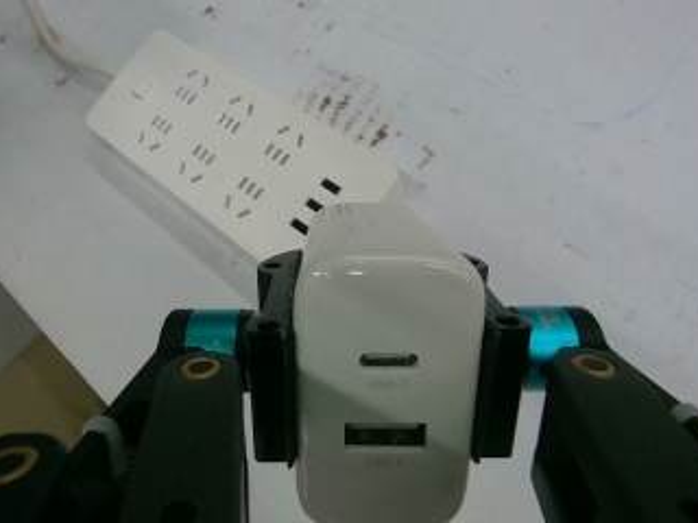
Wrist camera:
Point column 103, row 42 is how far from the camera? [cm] ~37.0 cm.
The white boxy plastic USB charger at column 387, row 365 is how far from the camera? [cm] ~7.8 cm.
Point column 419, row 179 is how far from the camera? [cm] ~28.2 cm.
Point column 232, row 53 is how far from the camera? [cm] ~33.9 cm.
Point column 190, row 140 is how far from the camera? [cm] ~29.1 cm.
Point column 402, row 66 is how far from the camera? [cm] ~30.5 cm.
